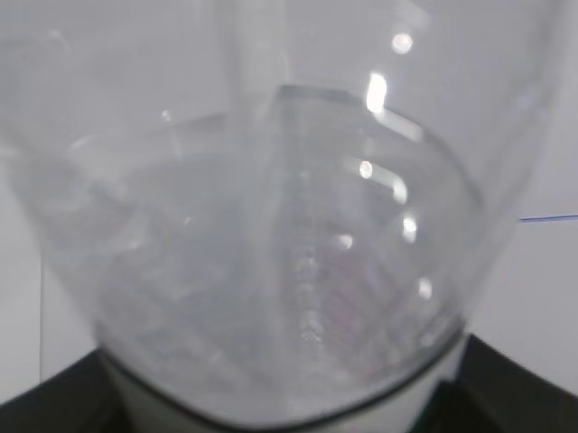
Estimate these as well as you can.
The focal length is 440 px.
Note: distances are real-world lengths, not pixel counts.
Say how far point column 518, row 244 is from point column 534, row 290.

2.9 cm

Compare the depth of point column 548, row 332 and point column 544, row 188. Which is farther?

point column 544, row 188

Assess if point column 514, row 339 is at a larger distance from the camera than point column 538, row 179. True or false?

false

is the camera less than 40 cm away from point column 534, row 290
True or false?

true

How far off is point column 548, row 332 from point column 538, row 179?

9.7 cm

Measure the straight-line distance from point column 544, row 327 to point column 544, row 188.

8.6 cm

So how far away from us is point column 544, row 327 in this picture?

24.3 cm

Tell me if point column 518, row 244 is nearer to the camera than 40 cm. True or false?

true

